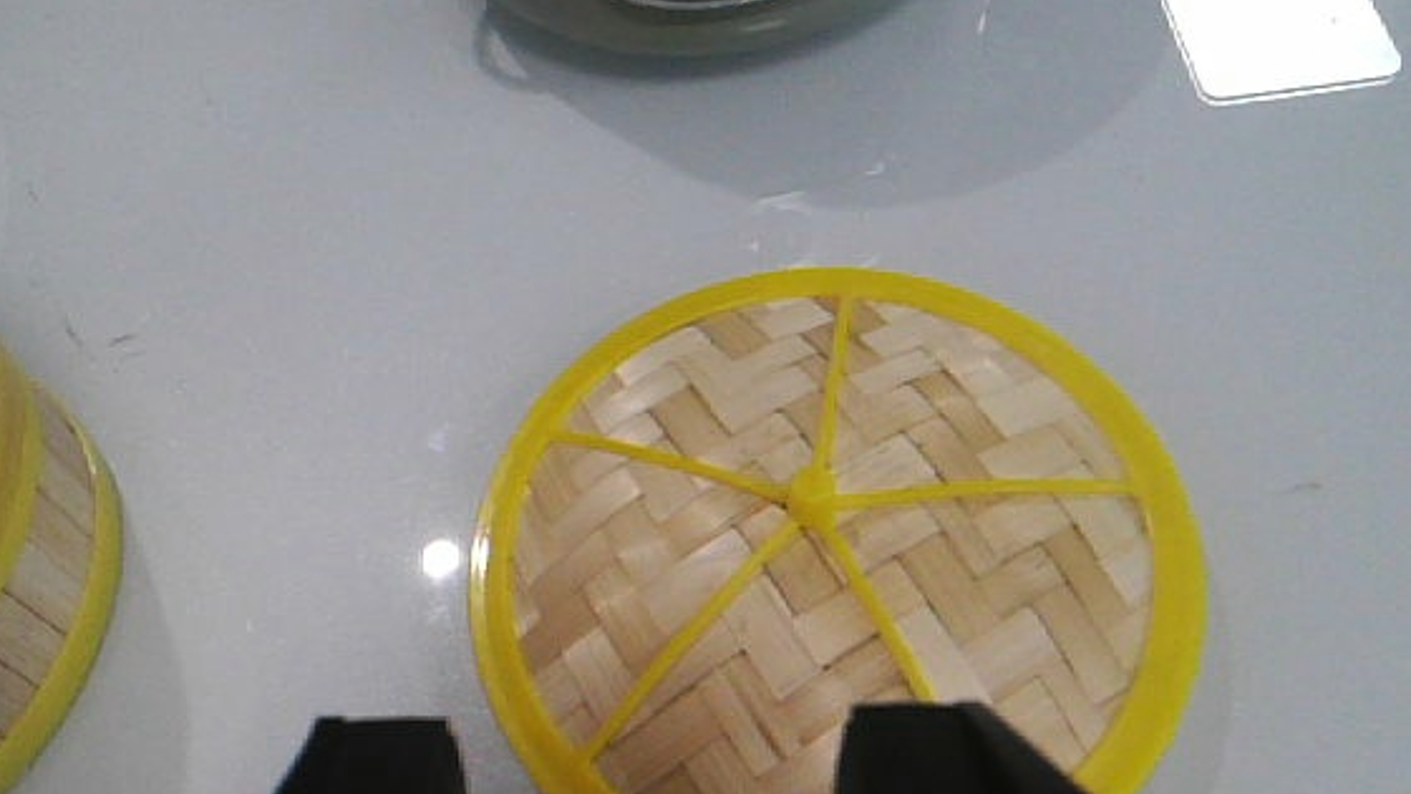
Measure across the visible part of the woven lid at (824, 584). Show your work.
Physical size ≈ 21.9 cm
Edge pixels: (506, 727), (1154, 437)
Size in pixels = √((1154 - 506)² + (727 - 437)²) = 710 px
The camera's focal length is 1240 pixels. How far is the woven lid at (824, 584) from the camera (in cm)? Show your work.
Depth = focal length × physical size / size in pixels = 1240 × 21.9 / 710 = 38.2 cm
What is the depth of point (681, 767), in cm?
34.9
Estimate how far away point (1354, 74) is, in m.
0.481
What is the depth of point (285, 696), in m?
0.405
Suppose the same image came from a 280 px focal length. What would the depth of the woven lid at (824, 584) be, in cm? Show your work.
Depth = focal length × physical size / size in pixels = 280 × 21.9 / 710 = 8.6 cm
